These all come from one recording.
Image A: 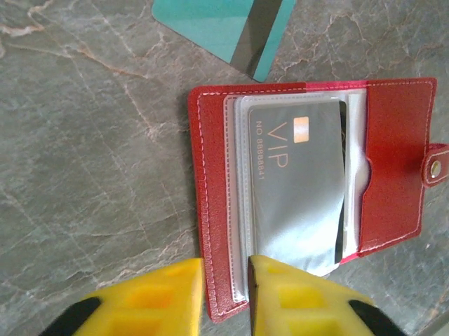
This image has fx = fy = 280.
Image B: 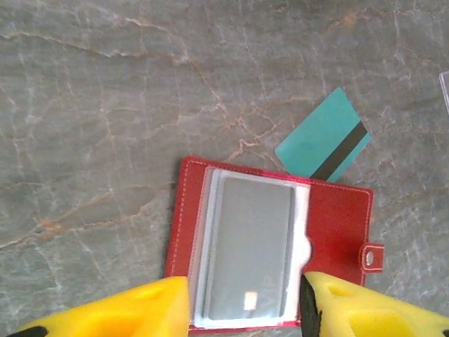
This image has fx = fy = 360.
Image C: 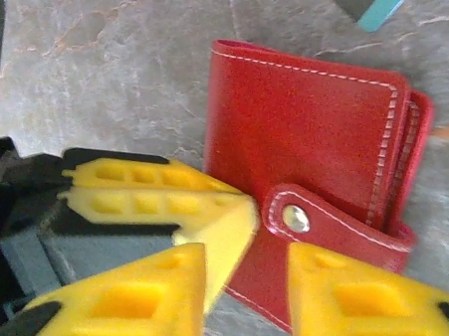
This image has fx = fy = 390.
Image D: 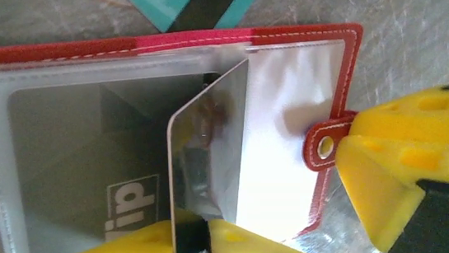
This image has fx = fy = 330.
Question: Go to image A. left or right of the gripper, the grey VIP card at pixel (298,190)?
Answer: right

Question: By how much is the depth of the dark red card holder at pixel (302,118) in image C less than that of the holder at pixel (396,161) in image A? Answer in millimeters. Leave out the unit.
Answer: 40

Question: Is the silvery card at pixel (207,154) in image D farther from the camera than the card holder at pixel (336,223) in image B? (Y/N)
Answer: N

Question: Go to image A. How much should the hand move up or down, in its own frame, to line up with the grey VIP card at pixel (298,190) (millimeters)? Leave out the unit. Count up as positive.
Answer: 9

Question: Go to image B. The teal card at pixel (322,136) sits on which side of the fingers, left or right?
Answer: right

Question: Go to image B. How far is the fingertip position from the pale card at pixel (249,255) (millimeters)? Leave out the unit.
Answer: 134

